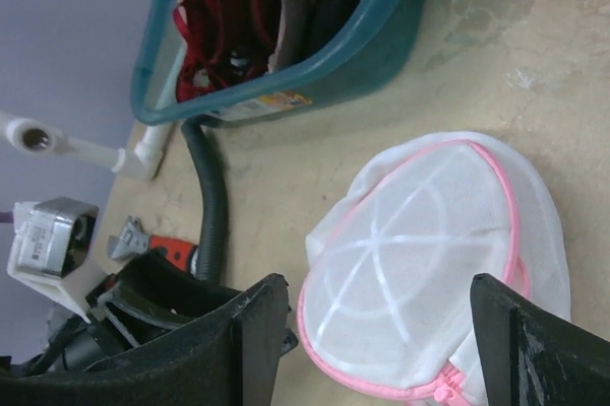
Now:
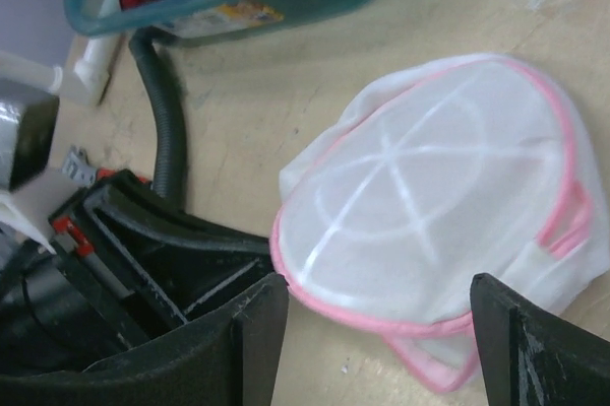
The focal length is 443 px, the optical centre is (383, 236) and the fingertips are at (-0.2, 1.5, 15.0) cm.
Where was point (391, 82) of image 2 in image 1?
[392, 155]
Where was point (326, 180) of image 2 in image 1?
[333, 259]
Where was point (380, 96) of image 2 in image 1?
[383, 168]
